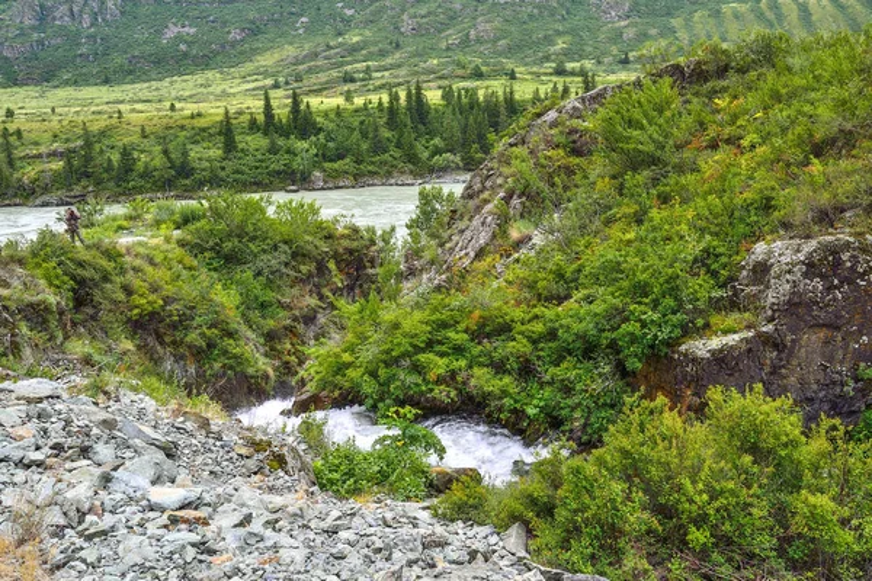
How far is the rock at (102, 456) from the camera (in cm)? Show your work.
Edges: (88, 455), (116, 455)
True size ≈ 36.1 cm
Size in pixels = 116 − 88 = 28 px
Focal length ≈ 640 px
Depth = focal length × true size / size in pixels = 640 × 36.1 / 28 = 825.1 cm
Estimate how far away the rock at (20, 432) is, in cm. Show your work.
Edges: (10, 435), (34, 430)
True size ≈ 30.7 cm
Size in pixels = √((34 − 10)² + (435 − 430)²) = 25 px
Depth = focal length × true size / size in pixels = 640 × 30.7 / 25 = 785.9 cm
